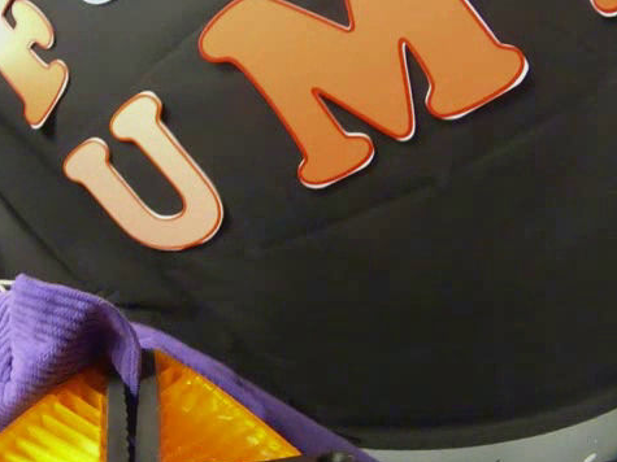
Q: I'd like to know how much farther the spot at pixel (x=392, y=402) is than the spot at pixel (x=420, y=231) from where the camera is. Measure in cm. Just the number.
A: 32.9
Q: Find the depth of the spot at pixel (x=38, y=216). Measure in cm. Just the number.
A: 84.9
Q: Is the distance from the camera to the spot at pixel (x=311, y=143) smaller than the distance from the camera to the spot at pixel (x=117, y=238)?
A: Yes.
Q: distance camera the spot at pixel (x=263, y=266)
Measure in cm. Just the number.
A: 77.2
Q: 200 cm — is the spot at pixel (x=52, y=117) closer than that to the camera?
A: Yes.
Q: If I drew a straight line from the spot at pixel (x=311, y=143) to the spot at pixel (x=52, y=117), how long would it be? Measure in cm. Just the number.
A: 51.1
